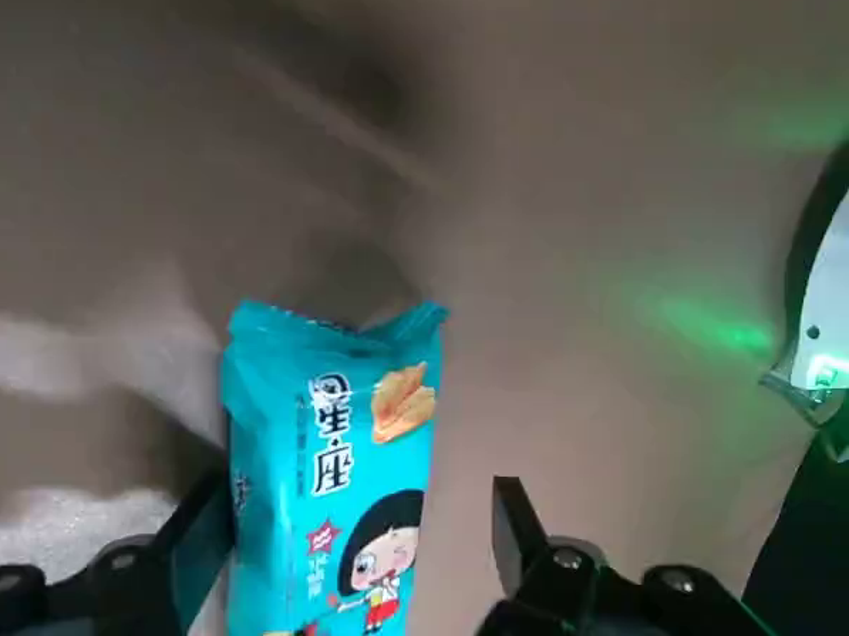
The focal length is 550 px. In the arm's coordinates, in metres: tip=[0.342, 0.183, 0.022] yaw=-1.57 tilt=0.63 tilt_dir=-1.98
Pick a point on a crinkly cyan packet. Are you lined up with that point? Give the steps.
Crinkly cyan packet: pixel (333, 467)
Where the gripper would land if lowered straight down: (365, 489)
Offset right in the image ≈ -0.015 m
Offset up in the image ≈ 0.023 m
Image right, in the arm's axes = (cos(yaw), sin(yaw)) = (cos(-1.57), sin(-1.57)) = (0.001, -1.000)
Image up, in the arm's axes = (-sin(yaw), cos(yaw)) = (1.000, 0.001)
Move = offset right × image right + offset up × image up = -0.015 × (0.001, -1.000) + 0.023 × (1.000, 0.001) = (0.023, 0.015) m
Target = tip + move = (0.342, 0.183) + (0.023, 0.015) = (0.365, 0.198) m
Distance to move = √(0.023² + 0.015²) = 0.027 m
Lined up (within 0.02 m)? 0.027 ≥ 0.02, so no
